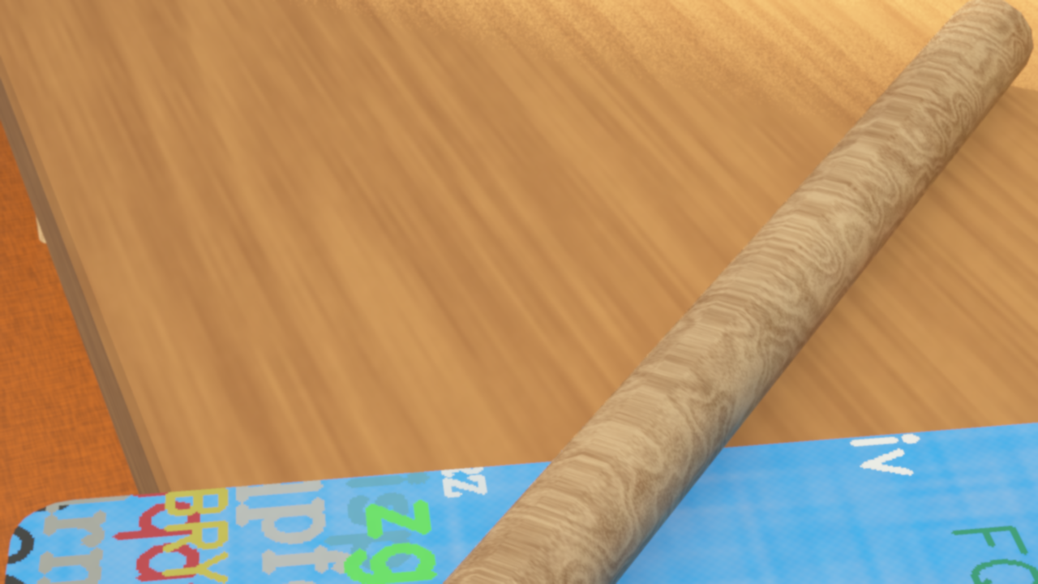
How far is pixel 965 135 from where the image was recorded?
1.759ft

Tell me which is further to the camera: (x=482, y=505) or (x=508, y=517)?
(x=482, y=505)

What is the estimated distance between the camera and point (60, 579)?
410mm

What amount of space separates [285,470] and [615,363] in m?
0.082

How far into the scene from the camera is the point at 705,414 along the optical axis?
419 mm

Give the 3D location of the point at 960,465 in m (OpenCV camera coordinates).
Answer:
(0.094, 0.037, 0.437)

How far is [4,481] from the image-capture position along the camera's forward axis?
1.703m

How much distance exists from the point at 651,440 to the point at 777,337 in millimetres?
52

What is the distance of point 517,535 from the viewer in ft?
1.246

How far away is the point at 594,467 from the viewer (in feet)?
1.302

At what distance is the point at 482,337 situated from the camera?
1.580 ft

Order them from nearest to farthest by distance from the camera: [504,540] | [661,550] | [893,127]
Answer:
[504,540]
[661,550]
[893,127]

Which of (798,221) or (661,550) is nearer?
(661,550)

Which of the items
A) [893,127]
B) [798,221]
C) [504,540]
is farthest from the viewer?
[893,127]

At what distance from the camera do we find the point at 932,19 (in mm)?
625

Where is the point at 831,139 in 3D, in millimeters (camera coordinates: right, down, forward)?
(85, -42, 561)

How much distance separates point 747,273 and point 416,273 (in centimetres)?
9.1

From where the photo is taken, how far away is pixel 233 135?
1.860 ft

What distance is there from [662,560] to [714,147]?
0.573 ft

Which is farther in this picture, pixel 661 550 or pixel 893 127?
pixel 893 127

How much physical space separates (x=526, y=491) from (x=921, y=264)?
5.99 inches

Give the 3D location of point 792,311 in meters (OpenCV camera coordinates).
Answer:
(0.060, 0.004, 0.452)
